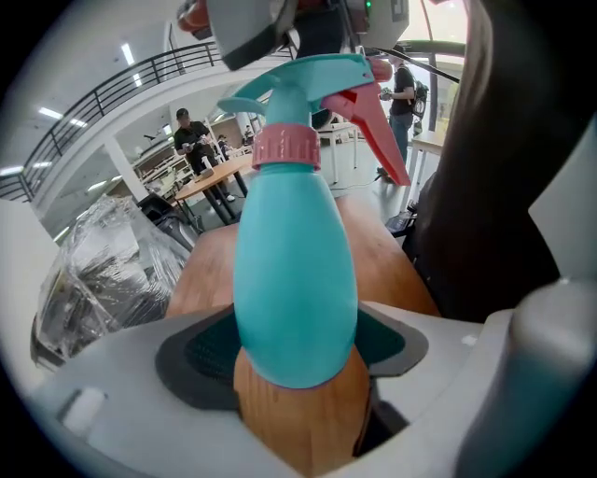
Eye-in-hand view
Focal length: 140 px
1. which is deeper pixel column 381, row 182 or the bottle located at column 293, row 272
pixel column 381, row 182
2. dist pixel column 381, row 182 to the bottle located at column 293, row 272? Use mm. Number only.
2433
3. Estimate how far from the lens pixel column 301, row 190 is. Use mm. Number only.
57
4. Let me check the distance from pixel column 417, row 266 to pixel column 230, row 214. Use mm. Number only.
2136
5. Measure how far pixel column 230, row 234 and pixel column 368, row 153 are from each other. Use mm. Number only.
3683
6. How far away from the viewer does pixel column 368, row 153 sit? Use mm. Number only.
2912
7. Range to pixel column 417, row 266? Use mm. Number only.
246
